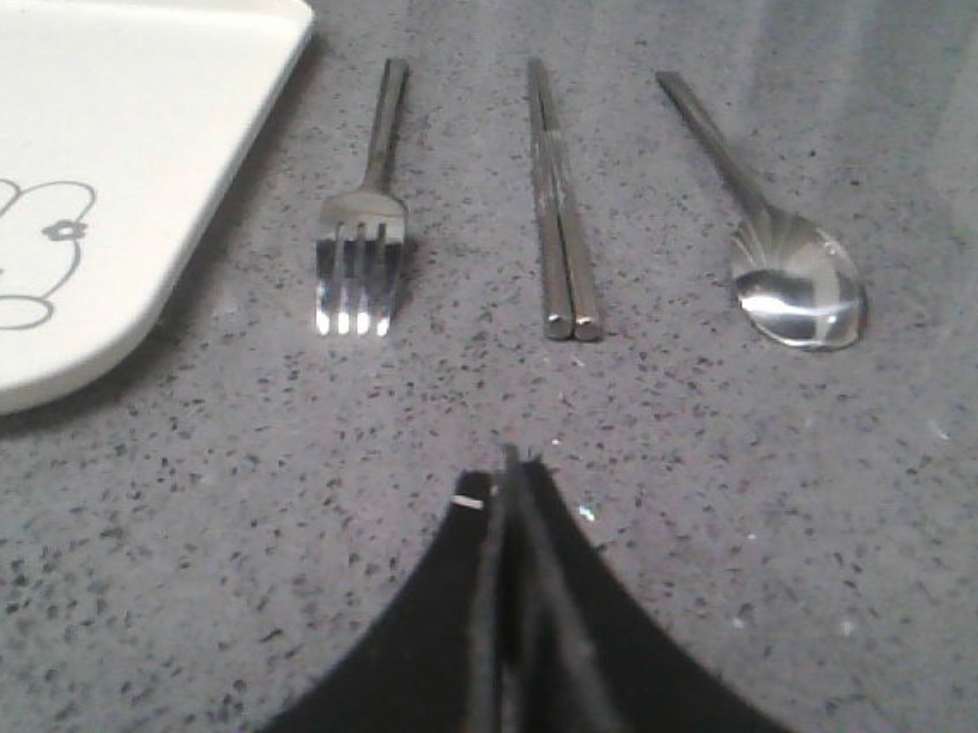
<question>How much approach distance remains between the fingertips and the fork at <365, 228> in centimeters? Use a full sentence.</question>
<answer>The gripper's remaining advance to be level with the fork at <365, 228> is 12.1 cm.</answer>
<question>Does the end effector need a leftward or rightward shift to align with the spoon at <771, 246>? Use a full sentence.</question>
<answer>The spoon at <771, 246> is positioned to the gripper's right.</answer>
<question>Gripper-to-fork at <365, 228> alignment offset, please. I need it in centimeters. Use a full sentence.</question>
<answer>To aim the arm at the fork at <365, 228>, jog it 3.8 cm left and 1.0 cm up.</answer>
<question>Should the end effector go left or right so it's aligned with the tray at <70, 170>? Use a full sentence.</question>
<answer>Horizontally, the tray at <70, 170> is offset from the gripper to the left.</answer>
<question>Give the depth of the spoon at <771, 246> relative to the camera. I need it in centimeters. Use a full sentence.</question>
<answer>Looking through the camera, the spoon at <771, 246> is about 25.2 cm away.</answer>
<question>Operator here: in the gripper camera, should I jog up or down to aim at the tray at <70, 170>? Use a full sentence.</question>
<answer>From the wrist cam's viewpoint, getting the tool on the tray at <70, 170> means going up.</answer>
